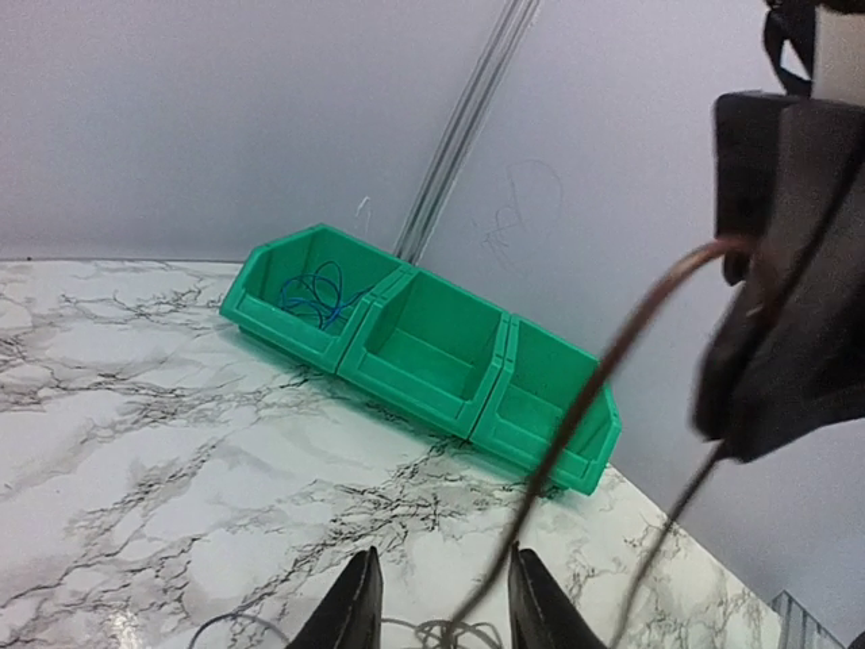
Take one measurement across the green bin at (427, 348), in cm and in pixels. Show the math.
Actual size ≈ 11.8 cm
Edge pixels: (367, 318), (495, 382)
Size in pixels = √((495 − 367)² + (382 − 318)²) = 143 px
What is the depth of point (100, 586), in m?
0.161
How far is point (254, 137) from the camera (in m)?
0.466
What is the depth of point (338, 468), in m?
0.314
